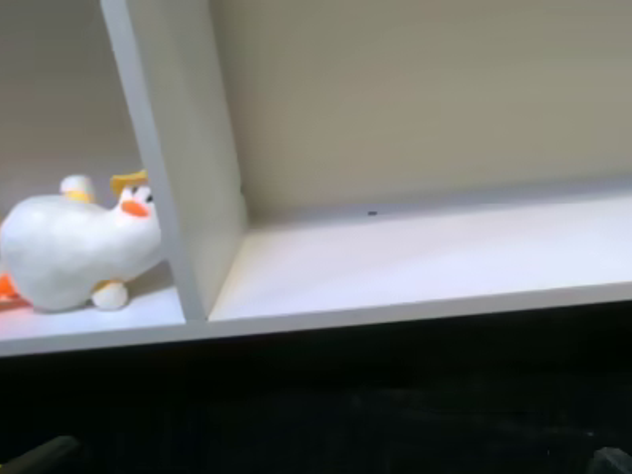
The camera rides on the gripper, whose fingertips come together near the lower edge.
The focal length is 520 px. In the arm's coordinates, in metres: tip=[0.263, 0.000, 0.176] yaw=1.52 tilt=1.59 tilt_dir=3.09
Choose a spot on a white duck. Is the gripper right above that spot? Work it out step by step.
White duck: pixel (69, 247)
Where the gripper would land: below the image
Offset right in the image: about -0.177 m
Offset up in the image: about 0.223 m
Image right, in the arm's axes = (cos(yaw), sin(yaw)) = (cos(1.52), sin(1.52)) = (0.051, 0.999)
Image up, in the arm's axes = (-sin(yaw), cos(yaw)) = (-0.999, 0.051)
Move = offset right * image right + offset up * image up = -0.177 * (0.051, 0.999) + 0.223 * (-0.999, 0.051) = (-0.232, -0.165) m
New position = tip + move = (0.263, 0.000) + (-0.232, -0.165) = (0.031, -0.165) m
Length of the move = sqrt((-0.232)^2 + (-0.165)^2) = 0.285 m
Lined up (within 0.02 m)? 0.285 >= 0.02, so no
